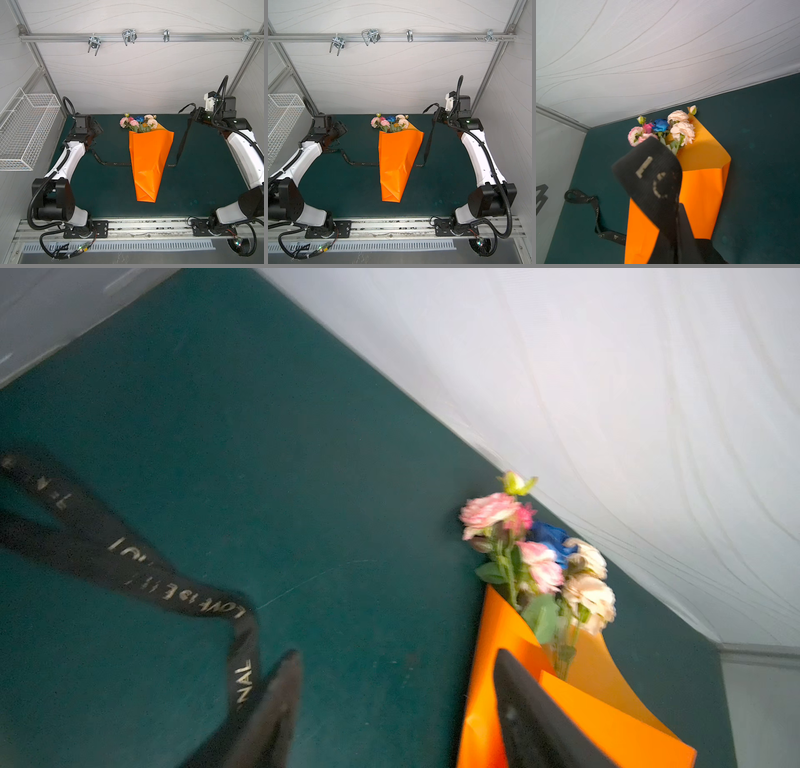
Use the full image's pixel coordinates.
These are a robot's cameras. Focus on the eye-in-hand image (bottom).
**Estimate the left/right move needed to align the gripper with the black ribbon at (129, 562). I need it in cm.**
20.8 cm left

**How far past the fingertips, in the pointing direction, is the black ribbon at (129, 562) (cm)?**
12.1 cm

